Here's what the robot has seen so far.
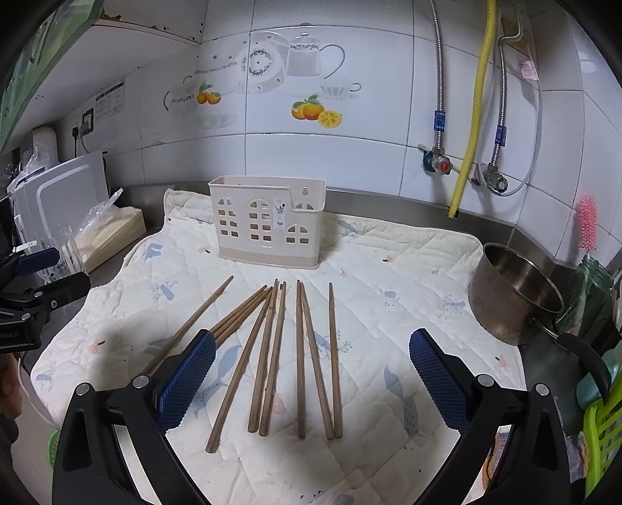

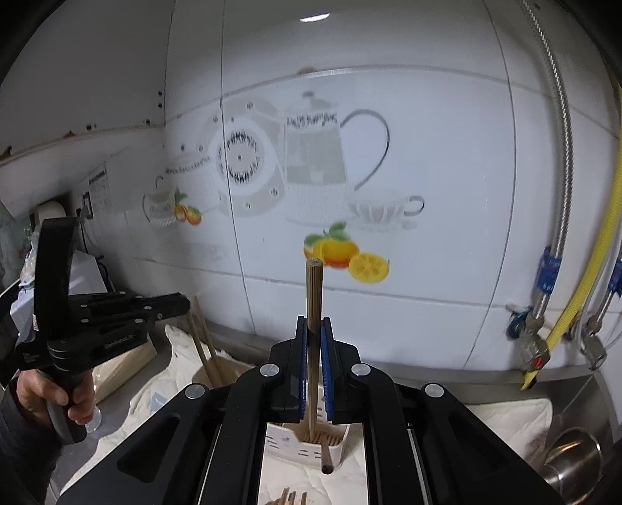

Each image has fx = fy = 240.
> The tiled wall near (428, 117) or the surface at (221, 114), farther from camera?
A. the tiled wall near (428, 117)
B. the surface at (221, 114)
B. the surface at (221, 114)
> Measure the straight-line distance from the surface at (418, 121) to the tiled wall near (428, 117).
11 mm
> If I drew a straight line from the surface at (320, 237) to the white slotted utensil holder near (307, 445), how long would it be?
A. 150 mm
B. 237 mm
B. 237 mm
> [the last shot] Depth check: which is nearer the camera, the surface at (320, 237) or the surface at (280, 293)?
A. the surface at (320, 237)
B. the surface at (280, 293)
A. the surface at (320, 237)
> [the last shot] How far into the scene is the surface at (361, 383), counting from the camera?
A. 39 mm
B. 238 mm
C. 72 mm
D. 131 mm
C. 72 mm
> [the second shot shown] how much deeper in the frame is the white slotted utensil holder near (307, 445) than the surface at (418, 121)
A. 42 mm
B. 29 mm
B. 29 mm
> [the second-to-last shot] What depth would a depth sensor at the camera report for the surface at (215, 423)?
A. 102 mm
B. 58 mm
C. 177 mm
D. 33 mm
C. 177 mm
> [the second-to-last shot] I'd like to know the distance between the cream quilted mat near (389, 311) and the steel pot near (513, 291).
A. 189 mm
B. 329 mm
A. 189 mm
